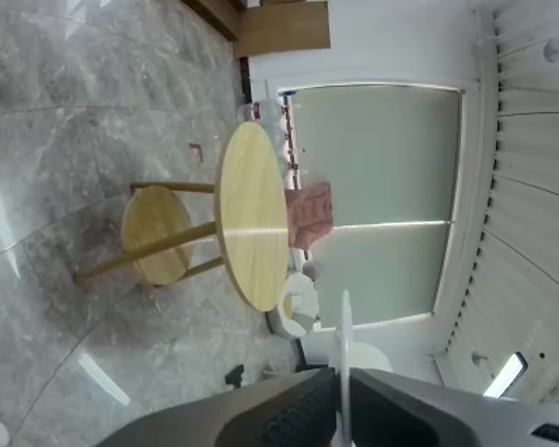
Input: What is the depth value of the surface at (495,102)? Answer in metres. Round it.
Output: 1.5 m
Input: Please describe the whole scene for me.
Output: The photo shows a room turned on its side, with a glossy grey marbled floor on the left and a white ceiling with a light on the right. A round, light wooden table with a lower shelf stands near the middle, in front of large pale window panels. Dark parts of the gripper show along the bottom edge.
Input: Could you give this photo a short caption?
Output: A sideways view of a room with a round wooden table on a shiny grey floor.
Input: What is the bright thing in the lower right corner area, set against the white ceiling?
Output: A ceiling light
